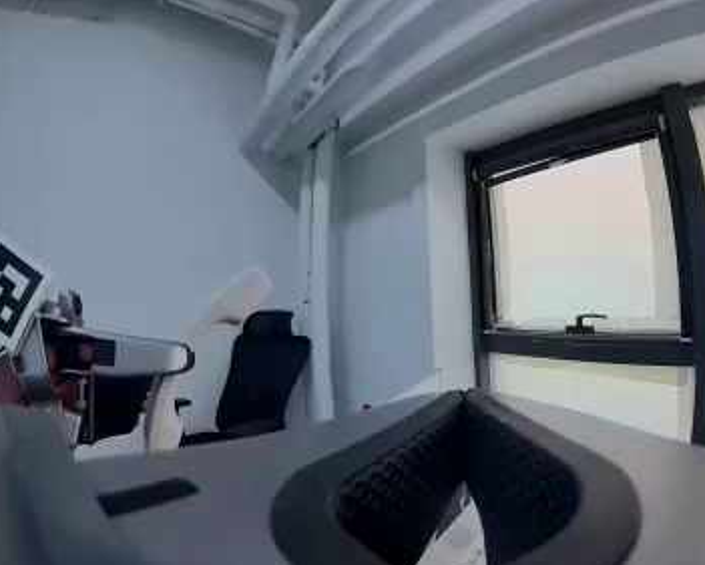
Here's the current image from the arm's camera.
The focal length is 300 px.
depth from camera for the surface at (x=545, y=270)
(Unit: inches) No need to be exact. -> Estimated at 43 in.
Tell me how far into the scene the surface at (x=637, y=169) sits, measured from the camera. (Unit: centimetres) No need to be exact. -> Somewhere near 71 cm.
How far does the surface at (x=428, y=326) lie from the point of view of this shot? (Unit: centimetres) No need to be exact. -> I'd say 119 cm.
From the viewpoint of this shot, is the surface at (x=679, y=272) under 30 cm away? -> Nope
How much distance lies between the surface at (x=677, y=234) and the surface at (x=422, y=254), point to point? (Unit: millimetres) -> approx 957 mm
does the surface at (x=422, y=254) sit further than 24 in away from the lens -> Yep
